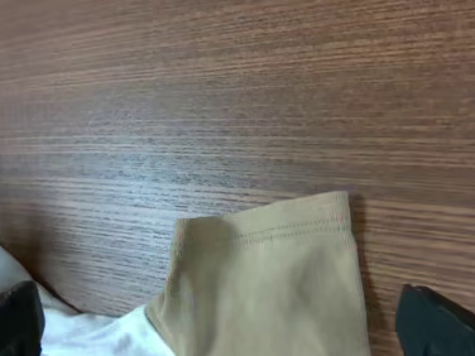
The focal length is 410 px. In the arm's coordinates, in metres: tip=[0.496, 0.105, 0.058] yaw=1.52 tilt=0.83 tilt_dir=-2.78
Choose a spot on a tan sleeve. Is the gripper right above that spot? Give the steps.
Tan sleeve: pixel (257, 311)
Where the gripper would land: (300, 298)
Offset right in the picture ~ -0.018 m
Offset up in the picture ~ -0.005 m
Picture right, in the arm's axes = (cos(yaw), sin(yaw)) = (cos(1.52), sin(1.52)) = (0.051, 0.999)
Picture up, in the arm's axes = (-sin(yaw), cos(yaw)) = (-0.999, 0.051)
Move = offset right * picture right + offset up * picture up = -0.018 * (0.051, 0.999) + (-0.005) * (-0.999, 0.051) = (0.004, -0.018) m
New position = tip + move = (0.496, 0.105) + (0.004, -0.018) = (0.500, 0.087) m
Length of the move = sqrt(0.004**2 + (-0.018)**2) = 0.018 m
Lined up (within 0.02 m)? 0.018 < 0.02, so yes
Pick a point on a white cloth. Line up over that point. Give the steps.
White cloth: pixel (100, 349)
Where the gripper would land: (300, 298)
Offset right in the picture ~ -0.089 m
Offset up in the picture ~ -0.023 m
Picture right, in the arm's axes = (cos(yaw), sin(yaw)) = (cos(1.52), sin(1.52)) = (0.051, 0.999)
Picture up, in the arm's axes = (-sin(yaw), cos(yaw)) = (-0.999, 0.051)
Move = offset right * picture right + offset up * picture up = -0.089 * (0.051, 0.999) + (-0.023) * (-0.999, 0.051) = (0.018, -0.090) m
New position = tip + move = (0.496, 0.105) + (0.018, -0.090) = (0.514, 0.015) m
Length of the move = sqrt(0.018**2 + (-0.090)**2) = 0.092 m
Lined up before moving (within 0.02 m)? 0.092 >= 0.02, so no
